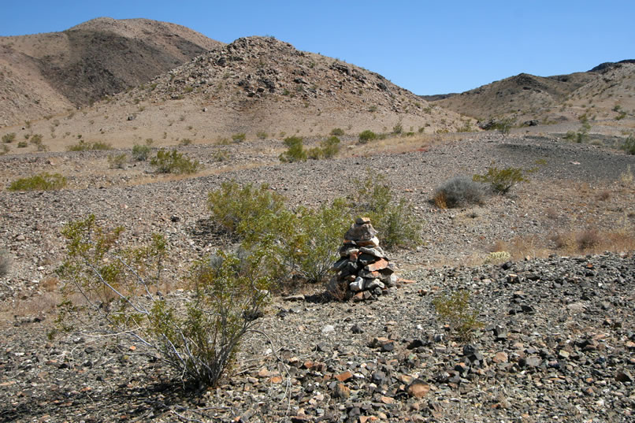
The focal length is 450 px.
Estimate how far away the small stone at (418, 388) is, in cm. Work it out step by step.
Opposite edges: (406, 388), (429, 388)
Physical span ~ 19.3 cm
Apparent span = 429 - 406 = 23 px
Depth = focal length * physical span / apparent span = 450 * 19.3 / 23 = 377.6 cm
